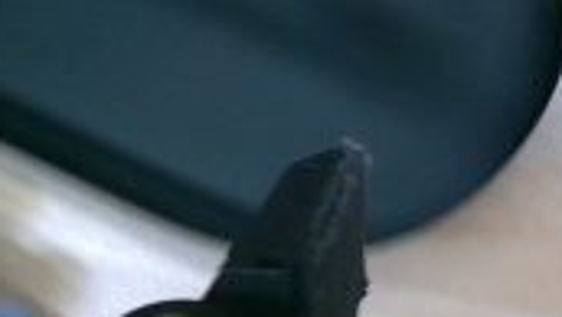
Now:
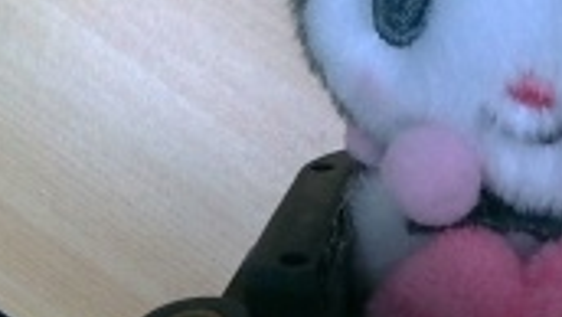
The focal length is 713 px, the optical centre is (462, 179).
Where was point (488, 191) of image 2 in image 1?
out of view
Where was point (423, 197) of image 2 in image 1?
out of view
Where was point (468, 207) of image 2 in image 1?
out of view
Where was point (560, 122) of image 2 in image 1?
out of view
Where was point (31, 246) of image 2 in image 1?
out of view
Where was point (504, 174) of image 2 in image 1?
out of view
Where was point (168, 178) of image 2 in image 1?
out of view
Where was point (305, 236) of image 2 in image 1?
on the gripper
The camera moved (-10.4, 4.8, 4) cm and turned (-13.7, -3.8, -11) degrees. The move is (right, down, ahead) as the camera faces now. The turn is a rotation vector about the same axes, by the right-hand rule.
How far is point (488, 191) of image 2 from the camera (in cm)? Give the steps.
Match in image 1: out of view, so can't triangulate
Estimated depth ≈ 7.7 cm
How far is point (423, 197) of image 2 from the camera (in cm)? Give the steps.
Match in image 1: out of view, so can't triangulate
Estimated depth ≈ 7.5 cm
